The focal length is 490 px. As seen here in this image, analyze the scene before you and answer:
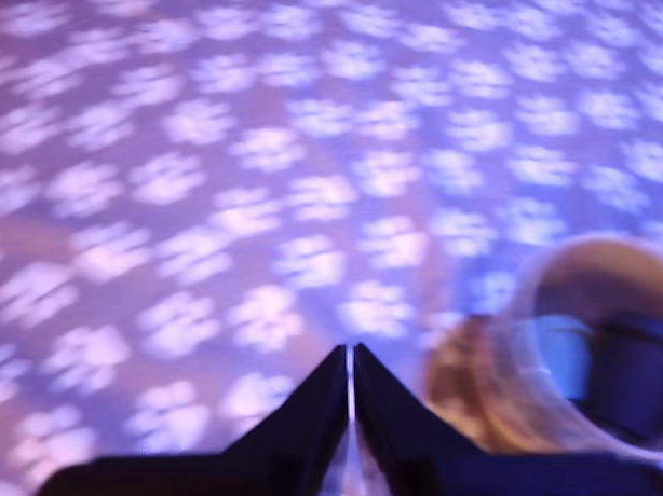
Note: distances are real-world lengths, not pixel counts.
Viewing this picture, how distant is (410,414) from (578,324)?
17.4cm

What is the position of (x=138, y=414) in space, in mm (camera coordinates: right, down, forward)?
(-88, 76, 222)

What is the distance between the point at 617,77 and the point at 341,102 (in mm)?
193

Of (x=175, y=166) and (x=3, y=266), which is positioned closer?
(x=3, y=266)

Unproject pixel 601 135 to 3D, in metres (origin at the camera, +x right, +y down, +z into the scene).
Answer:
(0.173, -0.072, 0.315)

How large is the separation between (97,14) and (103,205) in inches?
5.86

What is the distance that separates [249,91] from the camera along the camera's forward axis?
1.017 ft

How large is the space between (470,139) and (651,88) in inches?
5.56

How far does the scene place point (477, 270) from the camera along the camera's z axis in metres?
0.264

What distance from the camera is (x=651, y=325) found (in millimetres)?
203

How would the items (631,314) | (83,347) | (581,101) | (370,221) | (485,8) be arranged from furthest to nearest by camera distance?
(485,8) > (581,101) > (370,221) > (83,347) > (631,314)

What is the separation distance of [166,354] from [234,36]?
216 mm

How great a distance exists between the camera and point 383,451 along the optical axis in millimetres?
79

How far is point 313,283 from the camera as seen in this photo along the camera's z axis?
25.7 cm

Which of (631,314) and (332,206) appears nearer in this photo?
(631,314)

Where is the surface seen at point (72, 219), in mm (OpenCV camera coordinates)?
(-139, -15, 262)

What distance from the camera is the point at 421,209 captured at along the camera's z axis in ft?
0.913

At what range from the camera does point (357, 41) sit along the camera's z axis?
33.4 cm

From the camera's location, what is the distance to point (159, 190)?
10.82 inches

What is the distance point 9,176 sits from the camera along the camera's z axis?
271mm

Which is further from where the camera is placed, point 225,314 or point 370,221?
point 370,221

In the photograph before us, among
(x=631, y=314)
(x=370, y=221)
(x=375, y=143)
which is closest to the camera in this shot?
(x=631, y=314)

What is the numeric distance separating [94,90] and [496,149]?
25.0 cm
